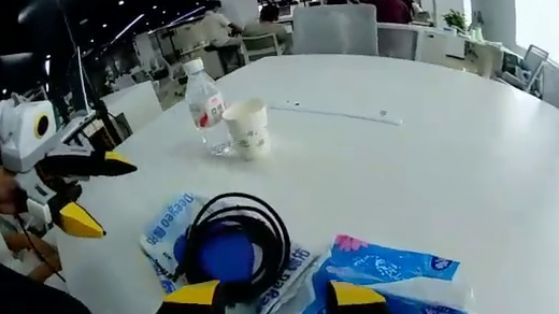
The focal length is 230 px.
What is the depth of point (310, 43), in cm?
105.8
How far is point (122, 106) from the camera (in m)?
1.73
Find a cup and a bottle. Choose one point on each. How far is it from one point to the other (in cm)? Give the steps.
Cup: pixel (244, 118), depth ≈ 32.9 cm
Bottle: pixel (203, 95), depth ≈ 34.3 cm
Gap in the image plane ≈ 8.6 cm
Depth gap = 34.3 - 32.9 = 1.4 cm
Total distance = sqrt(gap in the image plane^2 + depth gap^2) = sqrt(8.6^2 + 1.4^2) = 8.7 cm
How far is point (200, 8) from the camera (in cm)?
418.5
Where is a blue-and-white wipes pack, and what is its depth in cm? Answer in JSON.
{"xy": [162, 240], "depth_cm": 28.4}
